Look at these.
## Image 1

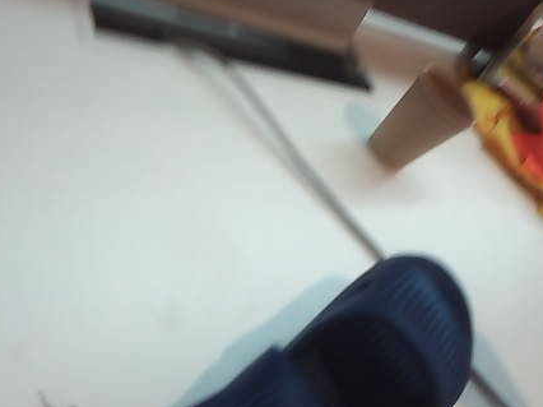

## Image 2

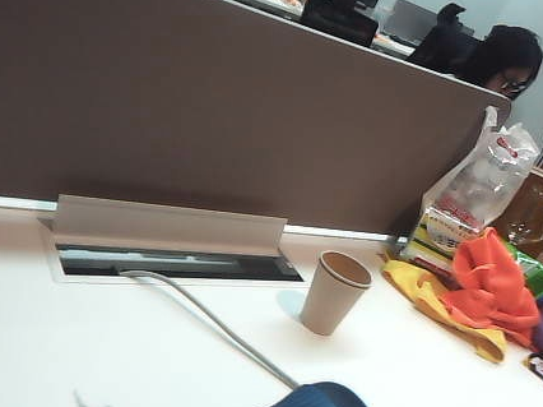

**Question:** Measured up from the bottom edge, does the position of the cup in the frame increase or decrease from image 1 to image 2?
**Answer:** Decrease.

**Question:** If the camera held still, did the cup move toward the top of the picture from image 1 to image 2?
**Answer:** No.

